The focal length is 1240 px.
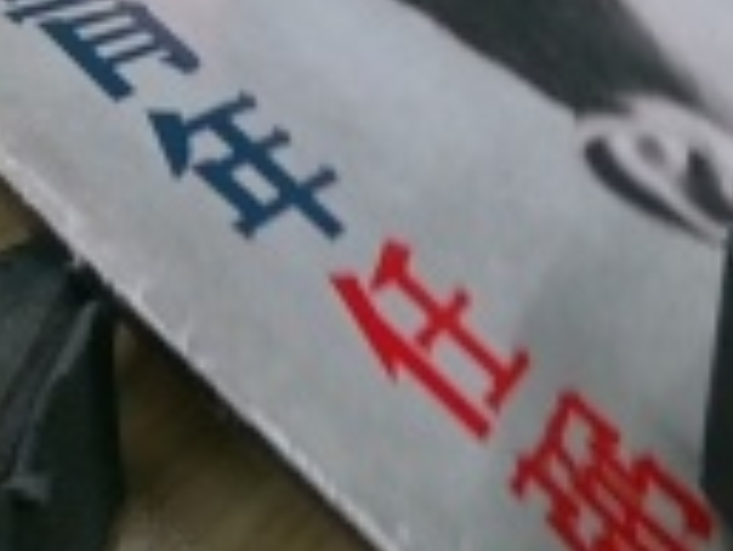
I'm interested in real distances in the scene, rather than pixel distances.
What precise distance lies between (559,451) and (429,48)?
0.049m

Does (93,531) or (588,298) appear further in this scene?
(588,298)

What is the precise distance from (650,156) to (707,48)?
0.023m

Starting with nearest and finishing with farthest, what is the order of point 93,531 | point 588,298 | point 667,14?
point 93,531, point 588,298, point 667,14

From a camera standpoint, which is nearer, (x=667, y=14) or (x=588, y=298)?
(x=588, y=298)

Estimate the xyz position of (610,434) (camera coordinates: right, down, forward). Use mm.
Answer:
(19, 13, 101)

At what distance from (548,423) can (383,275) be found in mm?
18

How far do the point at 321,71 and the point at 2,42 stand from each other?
31 mm

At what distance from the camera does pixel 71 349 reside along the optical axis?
79 mm

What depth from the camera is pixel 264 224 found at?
0.099 meters

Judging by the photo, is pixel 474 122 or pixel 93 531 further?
pixel 474 122

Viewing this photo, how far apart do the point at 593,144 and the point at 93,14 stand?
0.052 meters

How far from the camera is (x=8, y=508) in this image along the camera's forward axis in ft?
0.215

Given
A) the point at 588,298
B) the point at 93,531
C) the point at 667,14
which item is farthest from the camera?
the point at 667,14

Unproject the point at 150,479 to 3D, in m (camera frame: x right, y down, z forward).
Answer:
(-0.019, 0.018, 0.107)

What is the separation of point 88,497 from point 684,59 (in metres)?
0.091

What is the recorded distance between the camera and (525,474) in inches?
3.76

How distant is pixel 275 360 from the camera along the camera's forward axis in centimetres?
9.1

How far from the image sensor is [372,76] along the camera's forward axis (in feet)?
0.394

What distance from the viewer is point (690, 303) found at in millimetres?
115

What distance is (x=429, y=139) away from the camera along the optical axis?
0.383 ft

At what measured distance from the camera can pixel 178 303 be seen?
0.089 meters

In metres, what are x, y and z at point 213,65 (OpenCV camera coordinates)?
(-0.014, -0.019, 0.110)
